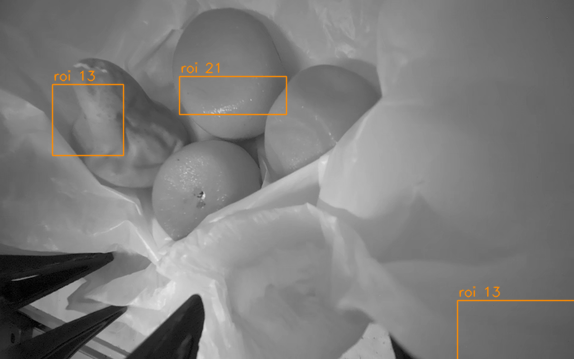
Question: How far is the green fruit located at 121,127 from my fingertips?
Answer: approximately 13.6cm

